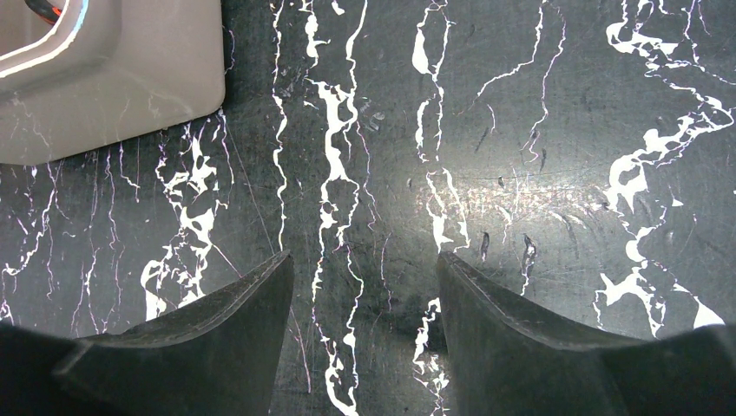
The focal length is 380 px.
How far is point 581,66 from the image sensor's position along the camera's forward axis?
189 millimetres

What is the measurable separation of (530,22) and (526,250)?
4.78 inches

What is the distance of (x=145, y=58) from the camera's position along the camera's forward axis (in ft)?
0.585

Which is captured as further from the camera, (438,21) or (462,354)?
(438,21)

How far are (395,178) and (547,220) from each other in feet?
0.267

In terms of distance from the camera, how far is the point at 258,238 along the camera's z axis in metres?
0.234

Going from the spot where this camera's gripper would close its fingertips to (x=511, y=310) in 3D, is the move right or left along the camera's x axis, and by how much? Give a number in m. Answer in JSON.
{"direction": "right", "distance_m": 0.035}

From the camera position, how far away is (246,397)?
0.092 meters

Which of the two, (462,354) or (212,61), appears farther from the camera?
(212,61)

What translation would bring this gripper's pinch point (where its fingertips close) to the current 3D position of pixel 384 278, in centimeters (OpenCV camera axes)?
(1.0, 1.8, 5.9)

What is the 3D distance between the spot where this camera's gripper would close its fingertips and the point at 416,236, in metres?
0.063

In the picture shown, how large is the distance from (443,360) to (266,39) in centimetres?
22.5

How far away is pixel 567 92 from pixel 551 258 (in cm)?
8.5

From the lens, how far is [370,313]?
0.685 ft

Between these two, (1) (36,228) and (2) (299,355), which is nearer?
(2) (299,355)

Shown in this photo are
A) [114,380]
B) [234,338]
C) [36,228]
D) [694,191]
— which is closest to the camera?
[114,380]

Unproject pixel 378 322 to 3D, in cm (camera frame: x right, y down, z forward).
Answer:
(0.6, 6.1, 20.7)

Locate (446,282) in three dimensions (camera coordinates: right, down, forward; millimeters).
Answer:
(27, 25, 130)

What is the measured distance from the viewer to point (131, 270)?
0.262 metres

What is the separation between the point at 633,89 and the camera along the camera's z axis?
7.13 inches

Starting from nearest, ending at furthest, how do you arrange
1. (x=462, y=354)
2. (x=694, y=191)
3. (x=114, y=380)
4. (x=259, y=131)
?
(x=114, y=380), (x=462, y=354), (x=694, y=191), (x=259, y=131)

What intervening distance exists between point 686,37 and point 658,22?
14 mm

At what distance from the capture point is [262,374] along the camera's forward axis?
0.105 m

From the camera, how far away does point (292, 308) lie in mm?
223

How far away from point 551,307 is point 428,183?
87mm

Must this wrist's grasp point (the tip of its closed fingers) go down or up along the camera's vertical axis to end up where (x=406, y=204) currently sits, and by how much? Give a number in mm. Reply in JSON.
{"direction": "up", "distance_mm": 23}

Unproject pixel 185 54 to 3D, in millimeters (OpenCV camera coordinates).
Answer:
(-100, -86, 203)
